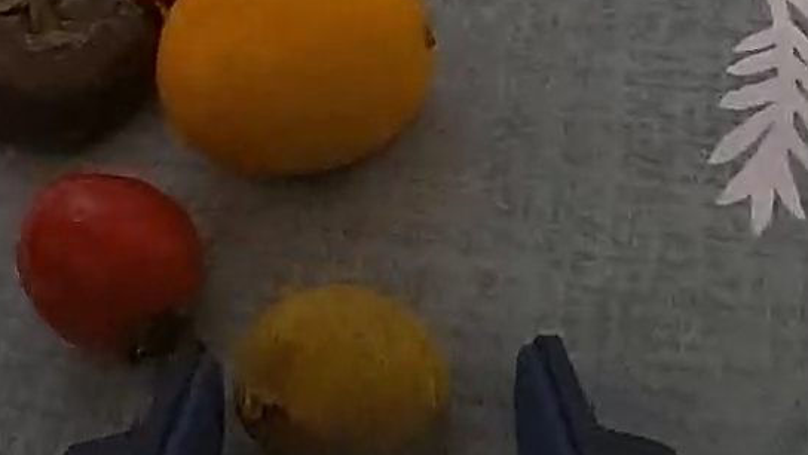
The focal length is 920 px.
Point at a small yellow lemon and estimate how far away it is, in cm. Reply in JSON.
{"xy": [343, 379], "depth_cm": 11.0}
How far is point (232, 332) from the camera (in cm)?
13.9
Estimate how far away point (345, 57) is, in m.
0.136
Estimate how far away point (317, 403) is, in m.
0.110
